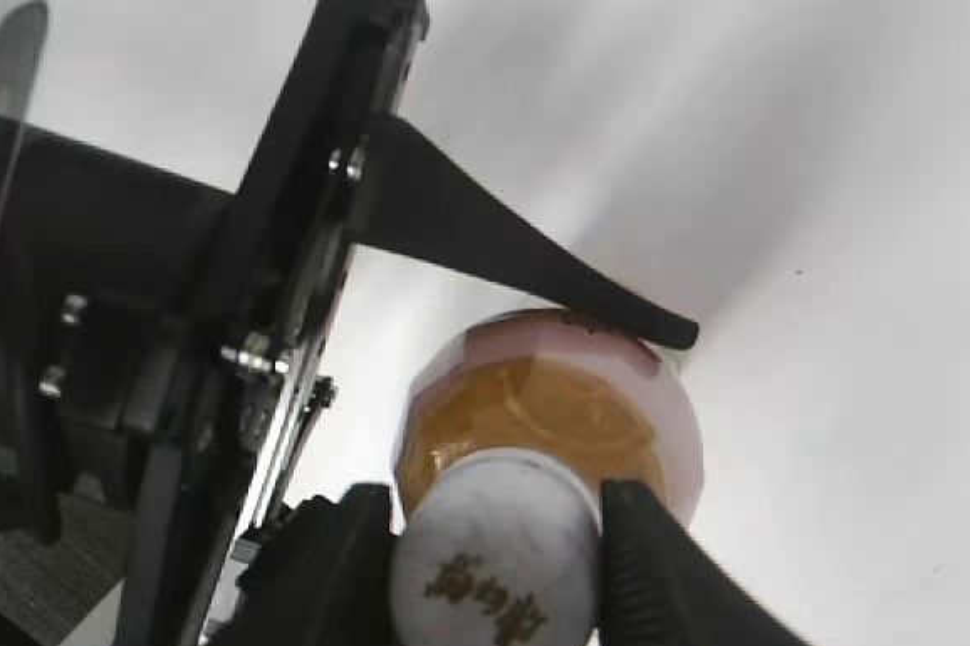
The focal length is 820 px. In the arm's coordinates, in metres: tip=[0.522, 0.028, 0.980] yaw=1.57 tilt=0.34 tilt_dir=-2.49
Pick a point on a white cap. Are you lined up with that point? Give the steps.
White cap: at (495, 579)
Where the gripper would land: (499, 544)
Error right in the picture ≈ 0.002 m
Error up in the picture ≈ -0.001 m
Picture right, in the arm's axes = (cos(yaw), sin(yaw)) = (cos(1.57), sin(1.57)) = (0.001, 1.000)
Picture up, in the arm's axes = (-sin(yaw), cos(yaw)) = (-1.000, 0.001)
Move = error right × picture right + error up × picture up = 0.002 × (0.001, 1.000) + (-0.001) × (-1.000, 0.001) = (0.001, 0.002) m
Target = tip + move = (0.522, 0.028) + (0.001, 0.002) = (0.523, 0.030) m
Distance to move = √(0.001² + 0.002²) = 0.002 m
Lined up (within 0.02 m)? 0.002 < 0.02, so yes
